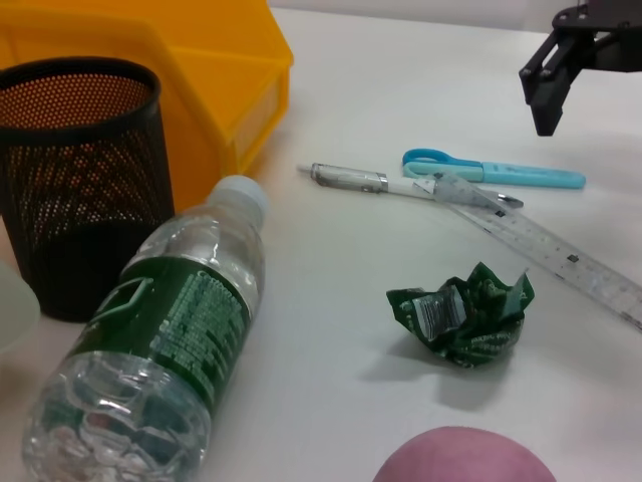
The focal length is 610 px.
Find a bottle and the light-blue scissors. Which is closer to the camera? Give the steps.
Bottle: pixel (170, 331), depth ≈ 21.7 cm
Light-blue scissors: pixel (502, 172), depth ≈ 42.1 cm
Compare the depths: 21.7 < 42.1
Answer: bottle
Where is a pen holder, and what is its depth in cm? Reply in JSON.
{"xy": [80, 181], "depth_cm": 25.9}
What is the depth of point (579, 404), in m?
0.268
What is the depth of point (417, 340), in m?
0.297
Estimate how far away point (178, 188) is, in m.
0.361
